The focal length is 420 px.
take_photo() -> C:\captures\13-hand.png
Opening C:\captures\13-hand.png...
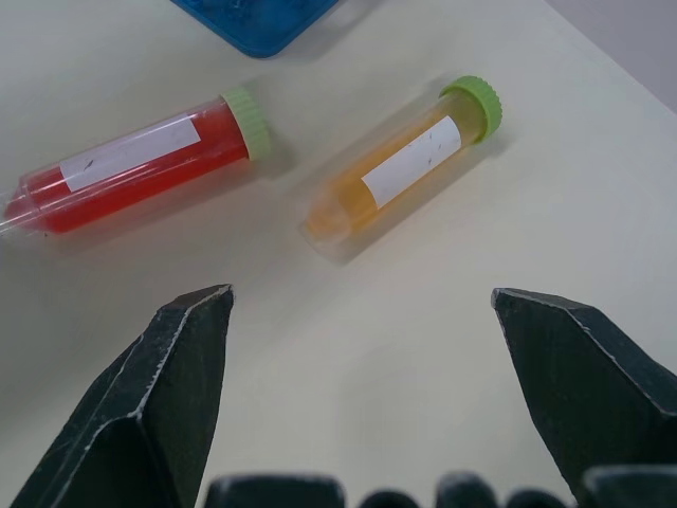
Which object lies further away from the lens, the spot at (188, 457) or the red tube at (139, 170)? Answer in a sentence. The red tube at (139, 170) sits farther back.
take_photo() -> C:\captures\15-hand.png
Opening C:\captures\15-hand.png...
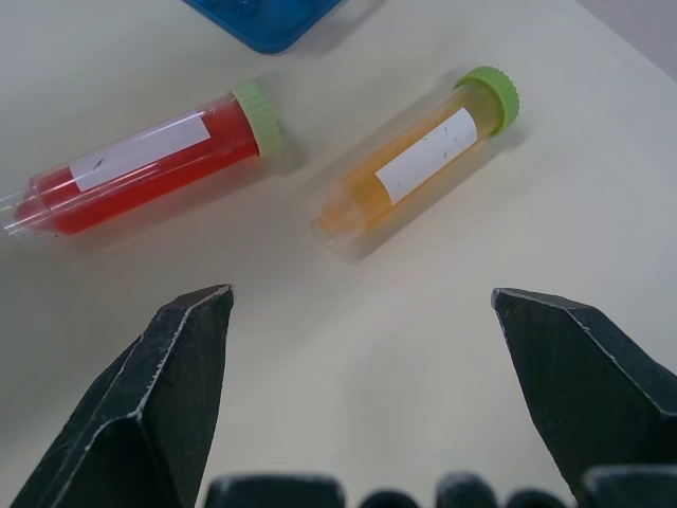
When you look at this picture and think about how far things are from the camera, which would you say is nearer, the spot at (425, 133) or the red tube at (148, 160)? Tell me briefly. the red tube at (148, 160)
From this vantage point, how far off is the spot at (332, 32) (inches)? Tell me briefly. 9.7 in from the camera.
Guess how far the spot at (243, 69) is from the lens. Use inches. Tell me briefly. Maybe 9.1 in.
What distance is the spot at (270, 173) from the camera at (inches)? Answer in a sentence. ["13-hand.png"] I'd estimate 8.5 in.
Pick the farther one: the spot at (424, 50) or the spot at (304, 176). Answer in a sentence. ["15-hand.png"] That's the spot at (424, 50).
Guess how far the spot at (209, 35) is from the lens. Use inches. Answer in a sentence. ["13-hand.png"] I'd say 9.5 in.
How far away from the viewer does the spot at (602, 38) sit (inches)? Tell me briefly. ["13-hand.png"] 11.2 in, roughly.
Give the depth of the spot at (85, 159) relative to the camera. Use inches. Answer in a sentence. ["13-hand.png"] I'd say 7.0 in.
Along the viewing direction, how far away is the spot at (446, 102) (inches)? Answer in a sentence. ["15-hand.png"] I'd estimate 8.5 in.
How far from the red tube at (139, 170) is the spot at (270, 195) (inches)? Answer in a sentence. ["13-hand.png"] I'd say 2.4 in.
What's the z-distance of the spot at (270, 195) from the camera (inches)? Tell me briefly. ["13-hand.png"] Depth: 8.4 in.
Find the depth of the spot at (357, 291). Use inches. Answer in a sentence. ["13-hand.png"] It's about 8.1 in away.
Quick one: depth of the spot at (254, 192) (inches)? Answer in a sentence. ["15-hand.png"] I'd say 8.2 in.
